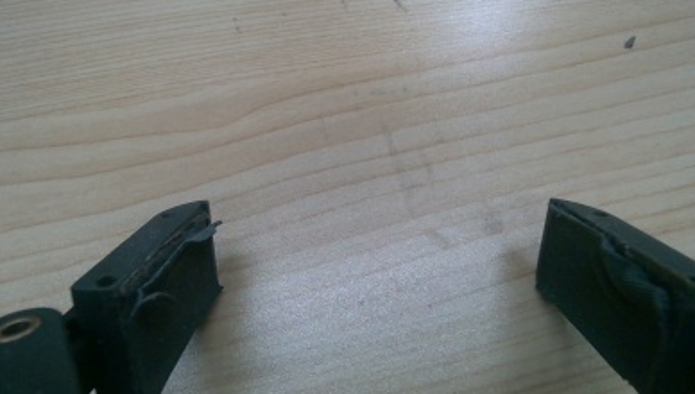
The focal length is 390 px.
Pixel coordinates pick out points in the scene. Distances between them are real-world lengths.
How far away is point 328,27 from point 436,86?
1.87 inches

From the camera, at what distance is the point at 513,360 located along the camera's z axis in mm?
99

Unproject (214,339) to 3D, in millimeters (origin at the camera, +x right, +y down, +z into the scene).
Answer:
(-35, 37, 100)

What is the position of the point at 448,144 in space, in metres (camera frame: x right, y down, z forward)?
(0.033, -0.017, 0.127)

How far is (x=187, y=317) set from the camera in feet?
0.25

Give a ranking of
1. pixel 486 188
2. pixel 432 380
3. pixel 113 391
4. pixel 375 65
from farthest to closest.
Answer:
pixel 375 65
pixel 486 188
pixel 432 380
pixel 113 391

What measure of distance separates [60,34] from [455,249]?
0.16m

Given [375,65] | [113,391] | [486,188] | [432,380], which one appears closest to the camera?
[113,391]

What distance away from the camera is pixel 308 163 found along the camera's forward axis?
0.400ft

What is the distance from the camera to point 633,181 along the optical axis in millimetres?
122

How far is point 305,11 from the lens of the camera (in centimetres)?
15.2

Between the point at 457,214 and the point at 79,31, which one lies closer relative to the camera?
the point at 457,214

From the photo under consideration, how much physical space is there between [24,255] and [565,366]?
0.488ft

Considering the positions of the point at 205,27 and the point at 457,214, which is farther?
the point at 205,27

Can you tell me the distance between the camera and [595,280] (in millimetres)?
75

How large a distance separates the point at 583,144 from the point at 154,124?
14.0cm

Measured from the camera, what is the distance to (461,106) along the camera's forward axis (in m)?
0.13

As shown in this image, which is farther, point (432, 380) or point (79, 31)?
point (79, 31)

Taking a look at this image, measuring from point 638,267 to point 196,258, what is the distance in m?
0.08

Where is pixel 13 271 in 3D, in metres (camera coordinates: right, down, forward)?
(-0.092, 0.020, 0.104)

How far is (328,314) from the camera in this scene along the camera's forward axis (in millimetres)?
103

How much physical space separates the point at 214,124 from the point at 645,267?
11.7 cm

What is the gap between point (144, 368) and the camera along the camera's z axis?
0.06 m
